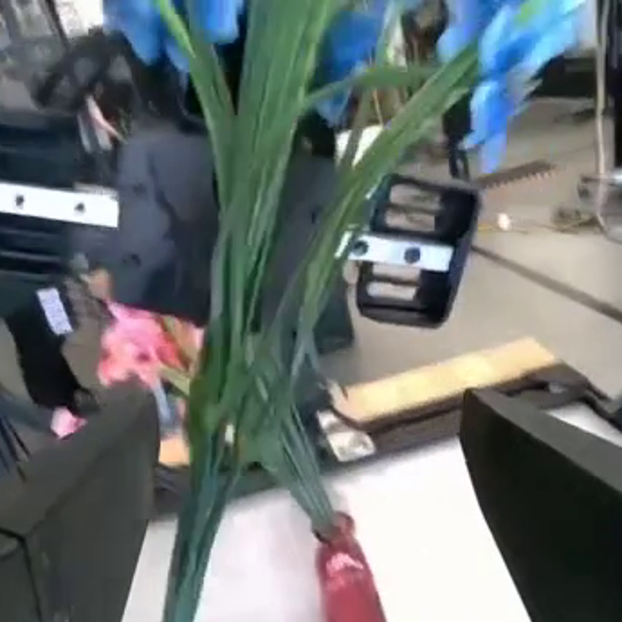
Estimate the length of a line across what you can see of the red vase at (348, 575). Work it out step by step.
Actual span: about 4.7 cm
Endpoints: (320, 583), (371, 570)
Apparent span = sqrt((371 - 320)^2 + (583 - 570)^2) = 53 px
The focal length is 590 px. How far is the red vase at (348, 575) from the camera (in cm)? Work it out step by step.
Distance = focal length * actual span / apparent span = 590 * 4.7 / 53 = 52.3 cm
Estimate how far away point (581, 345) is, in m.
2.355
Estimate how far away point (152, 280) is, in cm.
19.7
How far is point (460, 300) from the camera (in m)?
2.995
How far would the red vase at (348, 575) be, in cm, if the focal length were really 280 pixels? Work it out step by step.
Distance = focal length * actual span / apparent span = 280 * 4.7 / 53 = 24.8 cm
